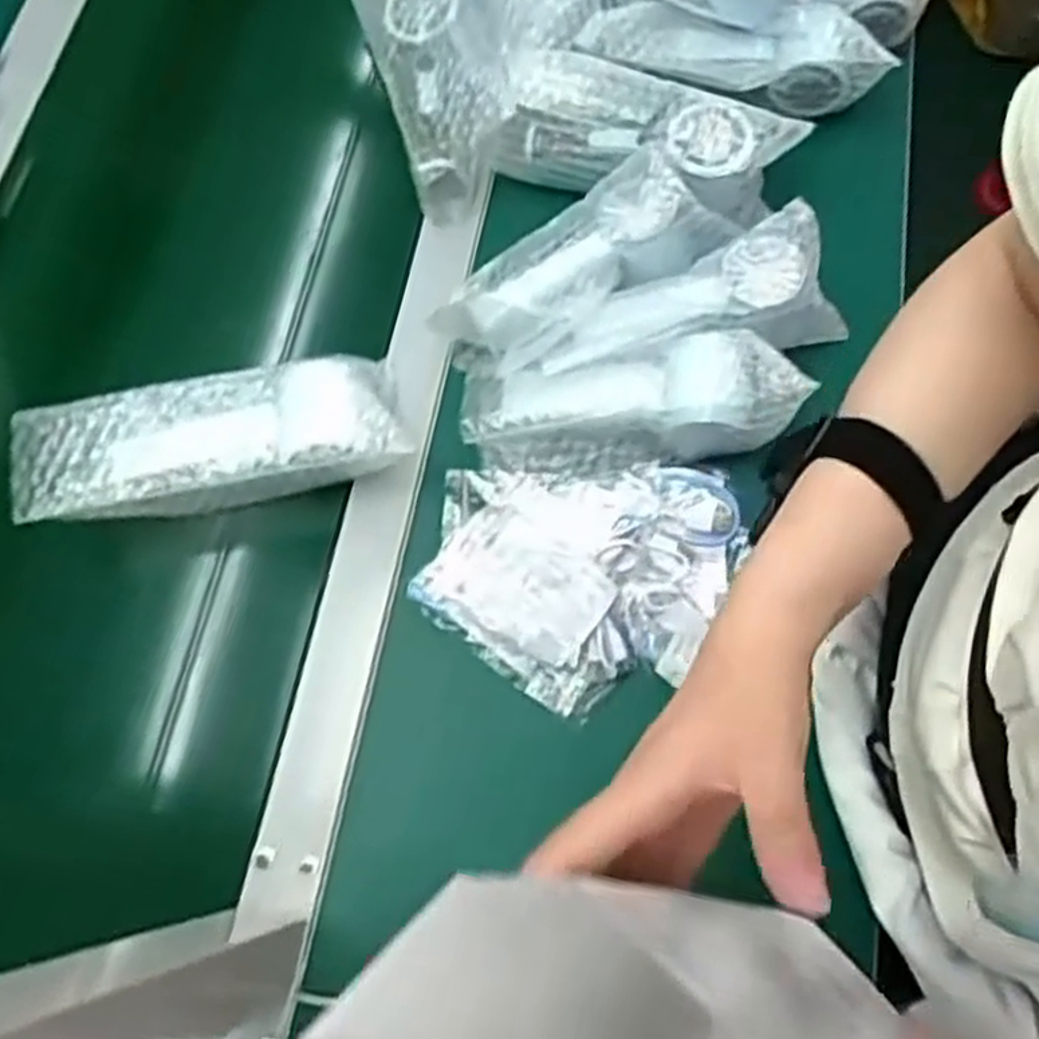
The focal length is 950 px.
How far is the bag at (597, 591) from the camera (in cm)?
56.8
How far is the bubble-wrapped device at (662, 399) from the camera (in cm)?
58.9
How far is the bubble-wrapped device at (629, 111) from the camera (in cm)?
65.5
